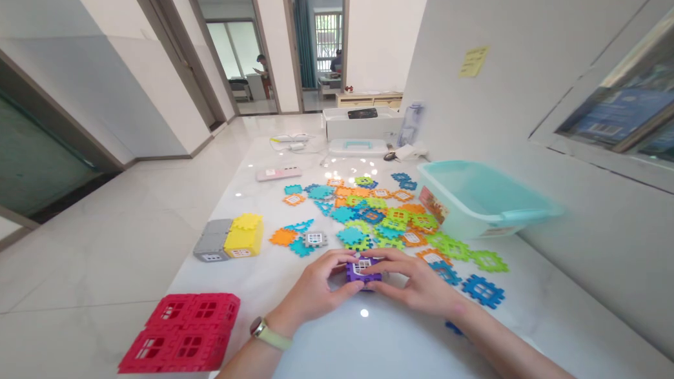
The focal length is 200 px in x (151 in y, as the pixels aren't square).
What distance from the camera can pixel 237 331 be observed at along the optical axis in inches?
11.39

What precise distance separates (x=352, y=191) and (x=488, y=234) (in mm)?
336

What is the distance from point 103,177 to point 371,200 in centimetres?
333.2

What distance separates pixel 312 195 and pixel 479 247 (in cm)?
41.2

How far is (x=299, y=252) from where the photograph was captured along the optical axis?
410mm

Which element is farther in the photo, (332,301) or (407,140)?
(407,140)

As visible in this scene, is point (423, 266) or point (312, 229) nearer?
point (423, 266)

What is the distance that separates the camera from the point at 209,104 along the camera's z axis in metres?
2.98

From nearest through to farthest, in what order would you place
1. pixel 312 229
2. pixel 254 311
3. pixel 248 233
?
pixel 254 311, pixel 248 233, pixel 312 229

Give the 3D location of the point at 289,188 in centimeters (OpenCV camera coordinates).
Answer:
(-14.7, -0.3, 60.7)

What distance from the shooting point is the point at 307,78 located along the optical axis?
601.6 cm

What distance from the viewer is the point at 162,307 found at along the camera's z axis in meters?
0.28

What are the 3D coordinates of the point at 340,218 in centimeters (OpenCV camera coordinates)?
(0.8, 9.4, 49.2)

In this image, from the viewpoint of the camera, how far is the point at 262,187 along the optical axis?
61.2 cm

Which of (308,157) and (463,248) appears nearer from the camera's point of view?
(463,248)

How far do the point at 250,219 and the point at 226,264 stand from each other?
4.85 inches

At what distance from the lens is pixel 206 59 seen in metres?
2.83

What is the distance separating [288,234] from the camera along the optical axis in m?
0.45

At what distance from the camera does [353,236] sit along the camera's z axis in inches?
17.04

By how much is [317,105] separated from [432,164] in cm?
638.4

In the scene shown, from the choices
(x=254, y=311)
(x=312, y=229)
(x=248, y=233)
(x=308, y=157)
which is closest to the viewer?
(x=254, y=311)

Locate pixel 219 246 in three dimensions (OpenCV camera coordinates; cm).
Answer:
(-22.6, 14.6, 37.1)

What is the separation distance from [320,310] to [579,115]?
1.925ft
